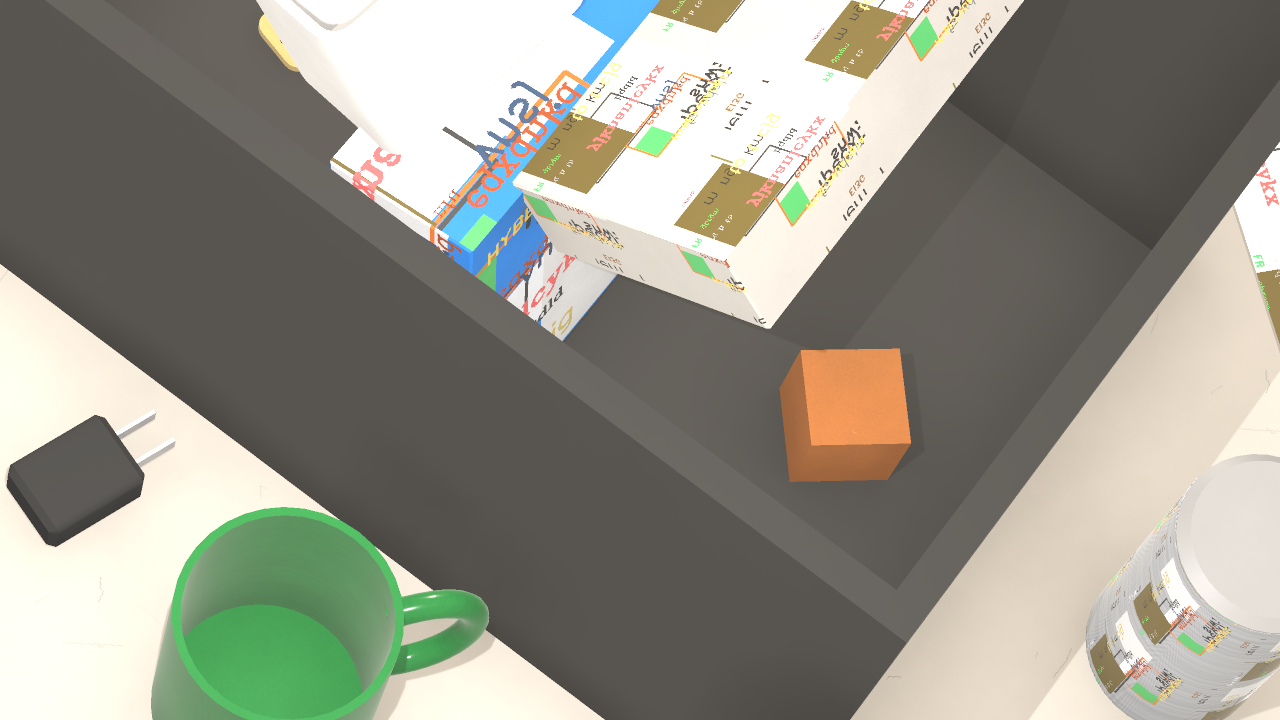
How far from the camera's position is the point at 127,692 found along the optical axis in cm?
148.3

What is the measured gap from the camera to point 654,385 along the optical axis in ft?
5.123

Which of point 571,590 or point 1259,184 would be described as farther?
point 1259,184

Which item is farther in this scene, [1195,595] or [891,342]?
[891,342]

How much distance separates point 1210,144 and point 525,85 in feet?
0.897

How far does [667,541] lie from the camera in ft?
4.456

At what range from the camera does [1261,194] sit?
2.432 m

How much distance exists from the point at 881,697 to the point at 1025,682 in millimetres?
55

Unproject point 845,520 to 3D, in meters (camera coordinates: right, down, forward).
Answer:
(0.076, 0.059, 1.555)

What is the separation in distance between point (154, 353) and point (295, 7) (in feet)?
0.636

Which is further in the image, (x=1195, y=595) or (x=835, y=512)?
(x=835, y=512)

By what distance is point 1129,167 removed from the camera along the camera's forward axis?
1.586 meters

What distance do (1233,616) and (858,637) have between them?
0.177m

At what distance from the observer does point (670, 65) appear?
141.2 centimetres

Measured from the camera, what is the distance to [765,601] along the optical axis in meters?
1.347

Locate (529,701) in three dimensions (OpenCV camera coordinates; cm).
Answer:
(-4.0, 12.3, 150.9)

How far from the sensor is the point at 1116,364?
1.603 metres
